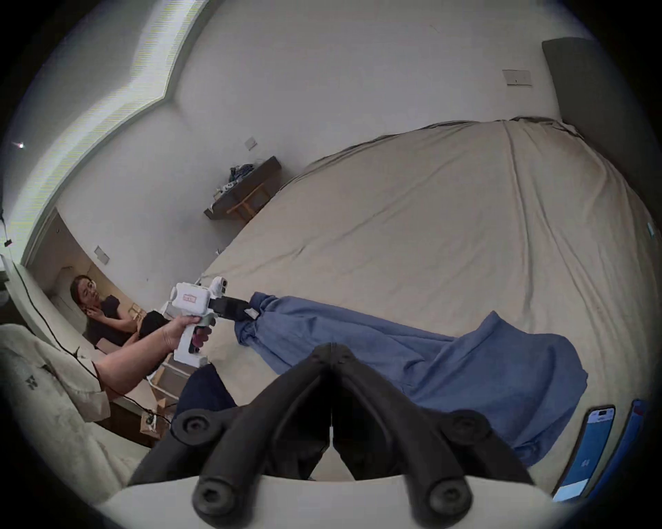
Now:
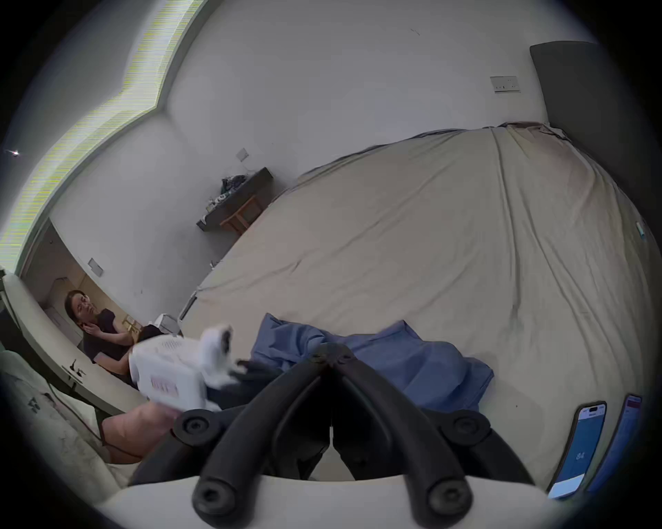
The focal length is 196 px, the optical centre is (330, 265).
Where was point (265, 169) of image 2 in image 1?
[273, 158]
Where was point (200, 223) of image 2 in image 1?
[207, 211]
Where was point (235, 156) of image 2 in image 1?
[244, 145]
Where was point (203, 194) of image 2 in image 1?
[211, 183]
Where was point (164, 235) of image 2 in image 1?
[170, 223]
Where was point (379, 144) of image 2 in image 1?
[390, 134]
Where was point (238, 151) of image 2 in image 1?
[246, 140]
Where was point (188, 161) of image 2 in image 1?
[196, 150]
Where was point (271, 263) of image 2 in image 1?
[276, 249]
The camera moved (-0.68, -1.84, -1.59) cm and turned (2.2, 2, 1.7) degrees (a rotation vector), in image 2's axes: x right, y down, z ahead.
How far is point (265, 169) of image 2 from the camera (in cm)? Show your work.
Match in image 1: (273, 158)
Lens distortion: too large to triangulate
Depth ≈ 167.5 cm
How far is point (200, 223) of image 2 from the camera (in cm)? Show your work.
Match in image 1: (207, 211)
Lens distortion: too large to triangulate
Depth ≈ 189.8 cm
